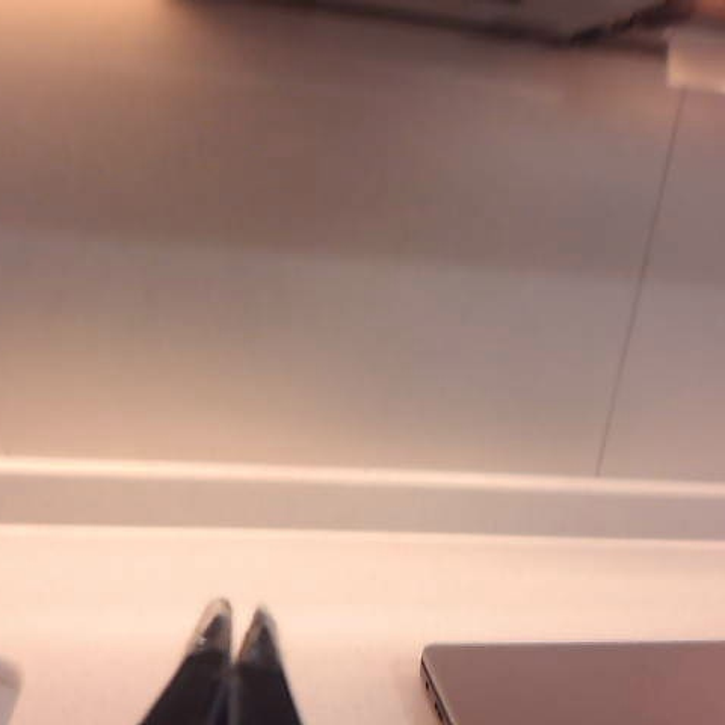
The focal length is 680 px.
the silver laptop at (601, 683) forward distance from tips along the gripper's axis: 19.3 centimeters
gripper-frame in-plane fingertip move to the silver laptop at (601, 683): 17.7 centimeters right, 27.1 centimeters down
